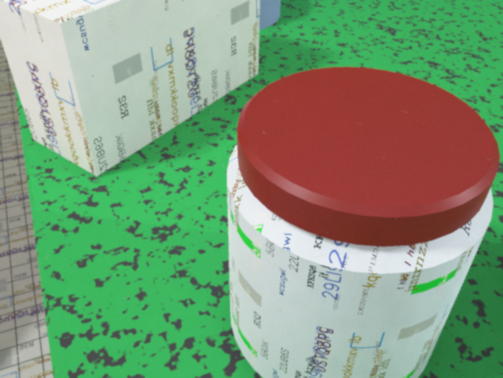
The jar at <353, 221> or pixel <84, 168>: which one is nearer the camera?
jar at <353, 221>
Pixel <0, 73> or pixel <387, 224>: which one is nearer the camera?
pixel <387, 224>
Pixel <391, 261> or pixel <120, 142>: which one is nearer the camera?
pixel <391, 261>
Pixel <244, 24> or pixel <106, 201>: which one is nearer the camera?
pixel <106, 201>
Please estimate how far pixel <387, 224> lies from the jar at <353, 221>. (in millimeters) Digits only.
9
Calculate the distance from pixel <0, 73> to pixel <120, 142>. (in millimeters) Digits only.
2120
